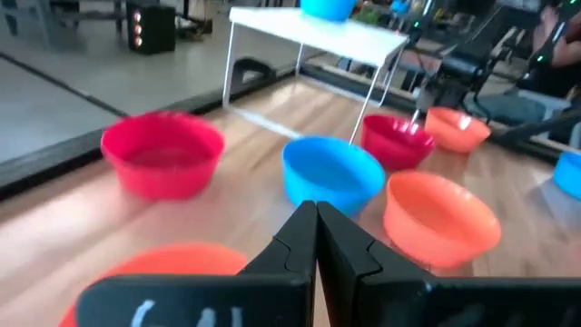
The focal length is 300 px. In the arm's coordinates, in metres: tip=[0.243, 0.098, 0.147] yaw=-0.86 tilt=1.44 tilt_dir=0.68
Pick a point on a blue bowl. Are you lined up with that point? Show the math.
Blue bowl: at (331, 174)
Going straight down, the gripper lands: below the image
Offset right in the image ≈ 0.065 m
Offset up in the image ≈ 0.250 m
Image right, in the arm's axes = (cos(yaw), sin(yaw)) = (cos(-0.86), sin(-0.86)) = (0.652, -0.758)
Image up, in the arm's axes = (-sin(yaw), cos(yaw)) = (0.758, 0.652)
Move = offset right × image right + offset up × image up = 0.065 × (0.652, -0.758) + 0.250 × (0.758, 0.652) = (0.232, 0.114) m
Goal = tip + move = (0.243, 0.098) + (0.232, 0.114) = (0.475, 0.212) m
Length of the move = √(0.232² + 0.114²) = 0.258 m
Lined up (within 0.02 m)? 0.258 ≥ 0.02, so no
